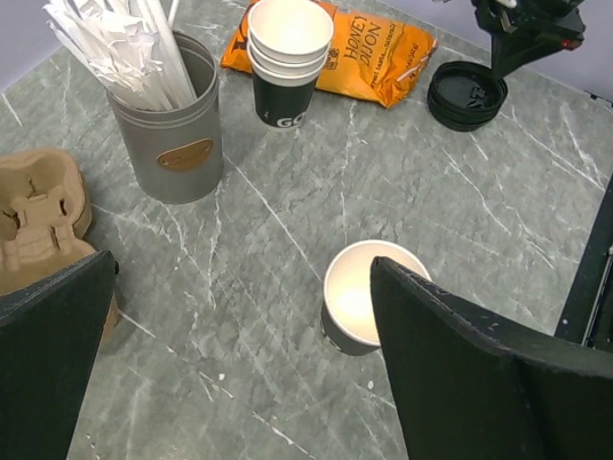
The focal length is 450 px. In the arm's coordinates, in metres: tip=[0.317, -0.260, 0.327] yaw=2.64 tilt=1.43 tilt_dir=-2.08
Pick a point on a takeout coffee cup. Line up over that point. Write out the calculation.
Takeout coffee cup: at (347, 312)
Where the gripper would land: (244, 404)
Gap right in the picture: about 0.082 m
Gap up in the picture: about 0.058 m
Picture right, in the arm's axes = (cos(yaw), sin(yaw)) = (cos(2.64), sin(2.64)) = (-0.877, 0.481)
Picture up, in the arm's axes = (-sin(yaw), cos(yaw)) = (-0.481, -0.877)
Move = gap right * picture right + gap up * picture up = 0.082 * (-0.877, 0.481) + 0.058 * (-0.481, -0.877) = (-0.100, -0.011) m
Goal = tip + move = (0.317, -0.260) + (-0.100, -0.011) = (0.217, -0.271) m
Distance to move = sqrt((-0.100)^2 + (-0.011)^2) = 0.101 m
Lined up already (within 0.02 m)? 0.101 >= 0.02, so no
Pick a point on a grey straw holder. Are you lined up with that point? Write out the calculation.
Grey straw holder: at (174, 145)
Where the gripper would land: (244, 404)
Gap right in the picture: about -0.072 m
Gap up in the picture: about 0.208 m
Picture right, in the arm's axes = (cos(yaw), sin(yaw)) = (cos(2.64), sin(2.64)) = (-0.877, 0.481)
Picture up, in the arm's axes = (-sin(yaw), cos(yaw)) = (-0.481, -0.877)
Move = gap right * picture right + gap up * picture up = -0.072 * (-0.877, 0.481) + 0.208 * (-0.481, -0.877) = (-0.037, -0.217) m
Goal = tip + move = (0.317, -0.260) + (-0.037, -0.217) = (0.280, -0.477) m
Distance to move = sqrt((-0.037)^2 + (-0.217)^2) = 0.220 m
Lined up (within 0.02 m)? 0.220 >= 0.02, so no
